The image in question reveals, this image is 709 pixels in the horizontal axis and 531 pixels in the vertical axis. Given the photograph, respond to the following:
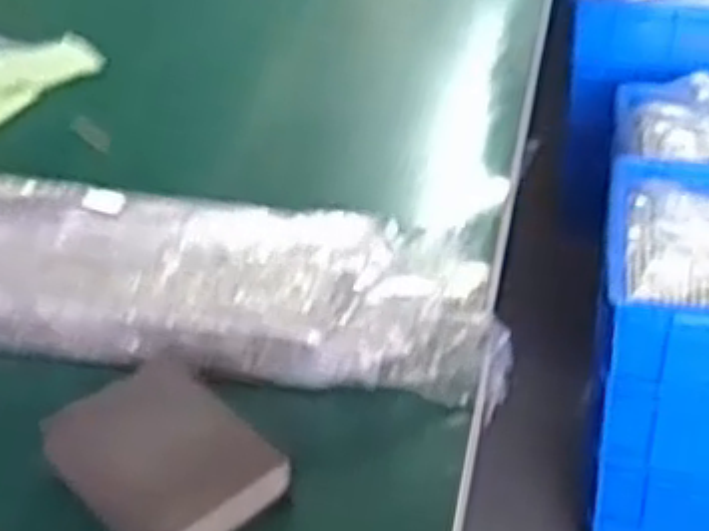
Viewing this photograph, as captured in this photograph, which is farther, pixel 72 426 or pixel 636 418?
pixel 636 418

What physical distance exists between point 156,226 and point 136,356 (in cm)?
8.5

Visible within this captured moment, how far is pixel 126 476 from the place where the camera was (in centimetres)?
57.3

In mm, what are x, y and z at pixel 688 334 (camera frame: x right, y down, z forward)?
(324, 67, 1223)

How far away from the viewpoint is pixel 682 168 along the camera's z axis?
139.6cm

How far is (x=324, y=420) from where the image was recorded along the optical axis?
2.043 feet

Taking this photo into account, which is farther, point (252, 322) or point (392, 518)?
point (252, 322)

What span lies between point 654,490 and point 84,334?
0.831 meters

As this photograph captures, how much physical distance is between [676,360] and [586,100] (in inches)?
24.97

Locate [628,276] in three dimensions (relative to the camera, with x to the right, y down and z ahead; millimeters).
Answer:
(276, 12, 1272)

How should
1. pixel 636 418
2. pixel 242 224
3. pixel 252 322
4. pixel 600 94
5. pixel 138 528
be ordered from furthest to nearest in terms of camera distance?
pixel 600 94
pixel 636 418
pixel 242 224
pixel 252 322
pixel 138 528

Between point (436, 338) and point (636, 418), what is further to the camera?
point (636, 418)

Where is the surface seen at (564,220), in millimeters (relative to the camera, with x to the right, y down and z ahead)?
(304, -65, 1833)

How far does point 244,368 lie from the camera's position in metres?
0.635

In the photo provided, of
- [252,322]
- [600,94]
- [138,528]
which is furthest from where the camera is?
[600,94]

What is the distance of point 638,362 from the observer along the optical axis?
1.245 m

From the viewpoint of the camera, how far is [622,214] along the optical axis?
134.3cm

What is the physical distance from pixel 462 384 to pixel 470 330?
0.095 ft

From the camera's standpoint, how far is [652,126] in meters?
1.614

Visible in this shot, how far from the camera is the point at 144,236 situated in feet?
2.264

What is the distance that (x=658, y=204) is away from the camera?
4.444 feet

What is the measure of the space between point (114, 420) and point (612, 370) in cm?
75.1

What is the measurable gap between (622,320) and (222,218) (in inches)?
24.60
